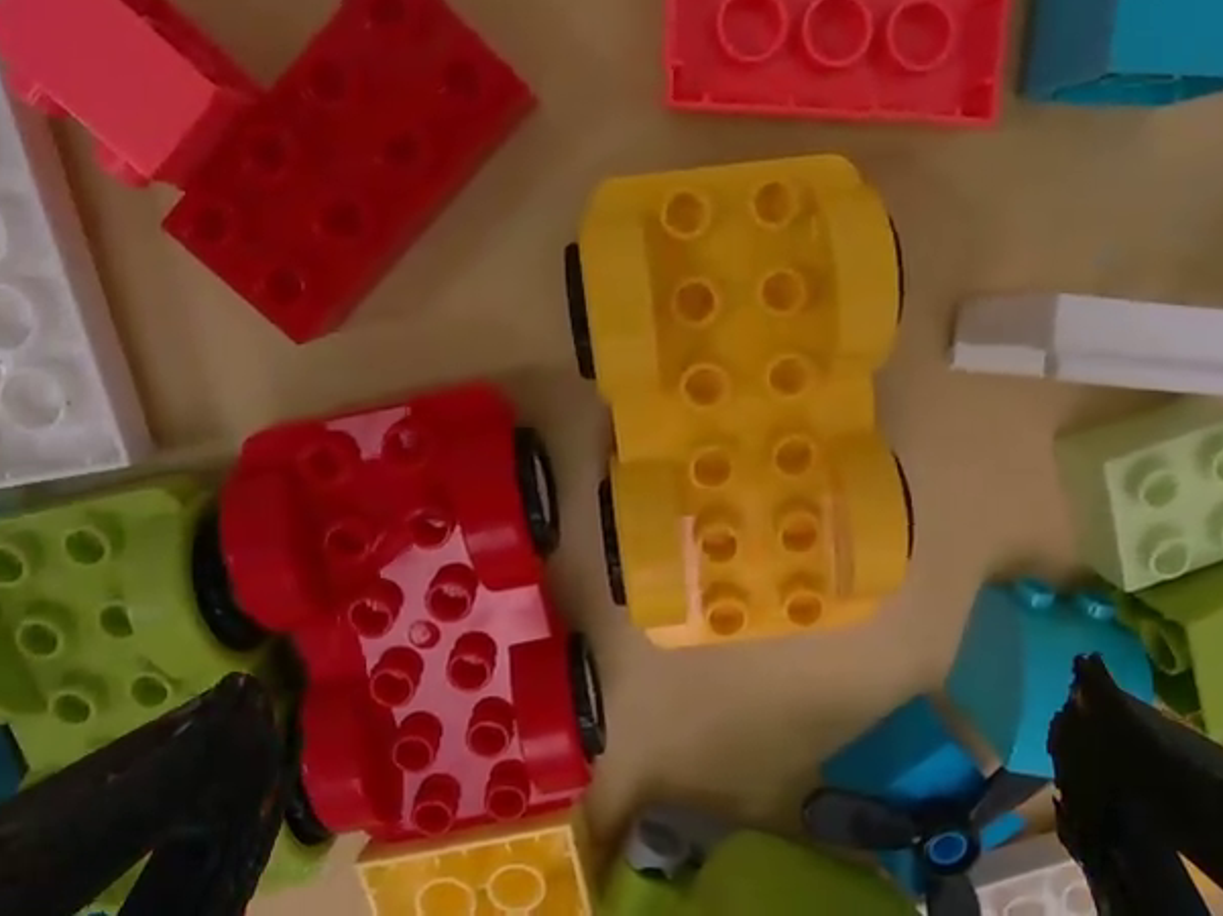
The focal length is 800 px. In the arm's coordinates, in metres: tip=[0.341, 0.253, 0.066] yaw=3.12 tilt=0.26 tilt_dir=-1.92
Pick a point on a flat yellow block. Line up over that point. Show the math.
Flat yellow block: pixel (479, 872)
Where the gripper would land: (635, 554)
Gap right in the picture ≈ -0.035 m
Gap up in the picture ≈ -0.078 m
Picture right, in the arm's axes = (cos(yaw), sin(yaw)) = (cos(3.12), sin(3.12)) = (-1.000, 0.022)
Picture up, in the arm's axes = (-sin(yaw), cos(yaw)) = (-0.022, -1.000)
Move = gap right × picture right + gap up × picture up = -0.035 × (-1.000, 0.022) + (-0.078) × (-0.022, -1.000) = (0.037, 0.077) m
New position = tip + move = (0.341, 0.253) + (0.037, 0.077) = (0.378, 0.330) m
Distance to move = √(0.037² + 0.077²) = 0.085 m
Lined up before the move (within 0.02 m)? 0.085 ≥ 0.02, so no
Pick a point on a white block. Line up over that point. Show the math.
White block: pixel (1150, 345)
Where the gripper would land: (635, 554)
Gap right in the picture ≈ 0.090 m
Gap up in the picture ≈ 0.040 m
Picture right, in the arm's axes = (cos(yaw), sin(yaw)) = (cos(3.12), sin(3.12)) = (-1.000, 0.022)
Picture up, in the arm's axes = (-sin(yaw), cos(yaw)) = (-0.022, -1.000)
Move = gap right × picture right + gap up × picture up = 0.090 × (-1.000, 0.022) + 0.040 × (-0.022, -1.000) = (-0.091, -0.038) m
New position = tip + move = (0.341, 0.253) + (-0.091, -0.038) = (0.250, 0.215) m
Distance to move = √((-0.091)² + (-0.038)²) = 0.099 m
Lined up before the move (within 0.02 m)? 0.099 ≥ 0.02, so no
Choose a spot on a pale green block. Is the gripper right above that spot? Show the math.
Pale green block: pixel (1167, 489)
Where the gripper would land: (635, 554)
Gap right in the picture ≈ 0.114 m
Gap up in the picture ≈ 0.007 m
Picture right, in the arm's axes = (cos(yaw), sin(yaw)) = (cos(3.12), sin(3.12)) = (-1.000, 0.022)
Picture up, in the arm's axes = (-sin(yaw), cos(yaw)) = (-0.022, -1.000)
Move = gap right × picture right + gap up × picture up = 0.114 × (-1.000, 0.022) + 0.007 × (-0.022, -1.000) = (-0.114, -0.004) m
New position = tip + move = (0.341, 0.253) + (-0.114, -0.004) = (0.227, 0.249) m
Distance to move = √((-0.114)² + (-0.004)²) = 0.114 m
Lined up (within 0.02 m)? 0.114 ≥ 0.02, so no
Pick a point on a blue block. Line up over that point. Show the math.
Blue block: pixel (1162, 19)
Where the gripper would land: (635, 554)
Gap right in the picture ≈ 0.092 m
Gap up in the picture ≈ 0.096 m
Picture right, in the arm's axes = (cos(yaw), sin(yaw)) = (cos(3.12), sin(3.12)) = (-1.000, 0.022)
Picture up, in the arm's axes = (-sin(yaw), cos(yaw)) = (-0.022, -1.000)
Move = gap right × picture right + gap up × picture up = 0.092 × (-1.000, 0.022) + 0.096 × (-0.022, -1.000) = (-0.094, -0.094) m
New position = tip + move = (0.341, 0.253) + (-0.094, -0.094) = (0.247, 0.159) m
Distance to move = √((-0.094)² + (-0.094)²) = 0.133 m
Lined up before the move (within 0.02 m)? 0.133 ≥ 0.02, so no
